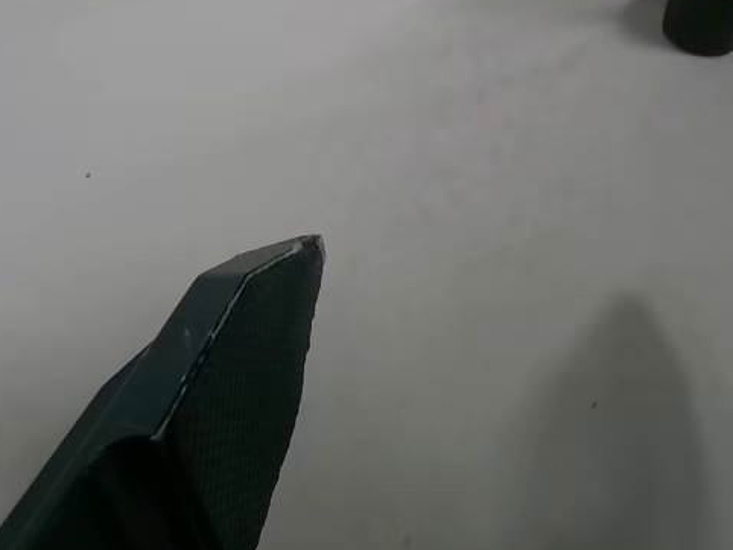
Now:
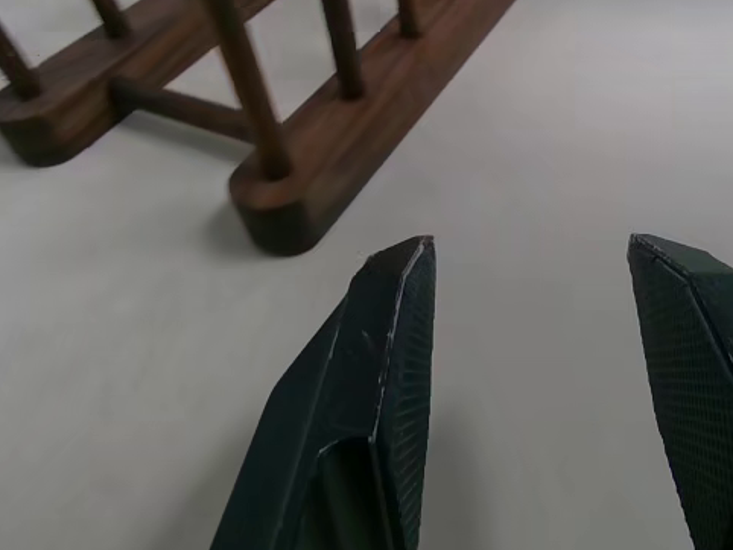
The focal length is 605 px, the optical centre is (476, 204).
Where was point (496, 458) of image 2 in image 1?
out of view
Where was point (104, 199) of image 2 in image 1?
out of view
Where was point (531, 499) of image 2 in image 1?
out of view
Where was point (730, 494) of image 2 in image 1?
on the gripper
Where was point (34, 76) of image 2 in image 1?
out of view
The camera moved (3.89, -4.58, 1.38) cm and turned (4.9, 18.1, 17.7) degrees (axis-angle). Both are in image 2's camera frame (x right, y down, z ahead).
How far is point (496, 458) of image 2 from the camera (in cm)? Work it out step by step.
In image 1: out of view, so can't triangulate
Depth ≈ 12.0 cm
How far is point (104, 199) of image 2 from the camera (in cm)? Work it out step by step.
In image 1: out of view, so can't triangulate
Depth ≈ 18.0 cm
